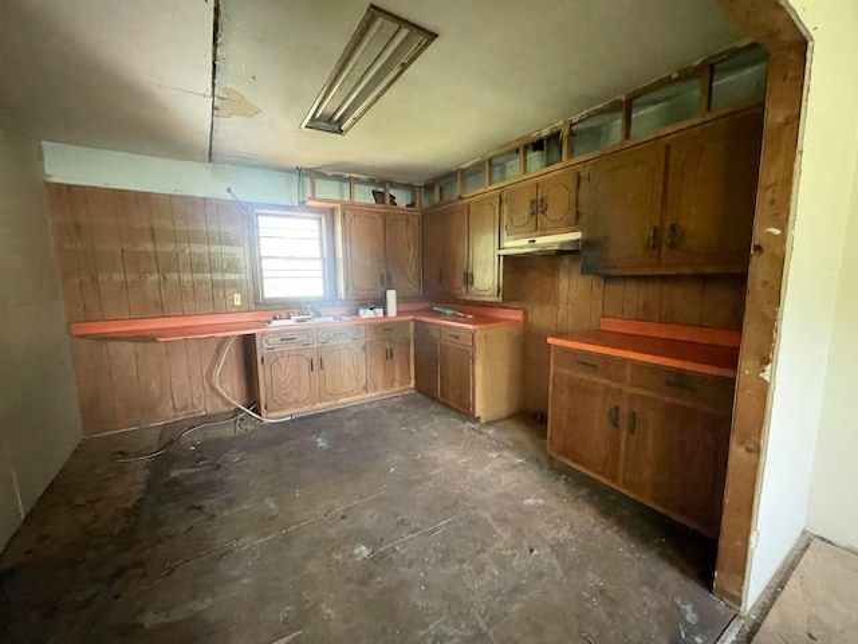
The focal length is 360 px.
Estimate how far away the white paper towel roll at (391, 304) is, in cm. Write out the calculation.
Edge pixels: (391, 288), (391, 317)
Physical size: about 32.4 cm
Size in the image = 317 - 288 = 29 px
Depth = focal length * physical size / size in the image = 360 * 32.4 / 29 = 402.2 cm
